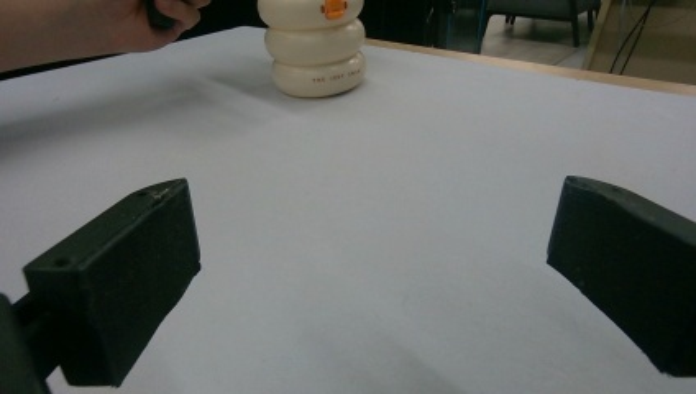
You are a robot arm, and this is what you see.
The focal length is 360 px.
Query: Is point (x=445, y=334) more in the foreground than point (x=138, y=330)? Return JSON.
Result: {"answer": false}
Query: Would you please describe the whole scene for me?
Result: Two dark gripper jaws are in the foreground, over a mostly empty white or pale grey surface. A cream-coloured, ringed object with an orange detail stands toward the far side, and a person's hand and forearm are visible at the upper left. Beyond the edge of the surface, part of a room with a seat and some cables can be seen.
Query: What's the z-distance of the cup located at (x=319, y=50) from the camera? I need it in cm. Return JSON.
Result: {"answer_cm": 33.3}
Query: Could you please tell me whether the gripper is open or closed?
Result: The gripper is open.
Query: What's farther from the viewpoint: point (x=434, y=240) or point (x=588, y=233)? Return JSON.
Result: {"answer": "point (x=434, y=240)"}
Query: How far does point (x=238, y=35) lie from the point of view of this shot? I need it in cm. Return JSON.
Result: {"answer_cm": 64.2}
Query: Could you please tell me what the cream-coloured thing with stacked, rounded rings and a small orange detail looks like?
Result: A cup or bottle-like container
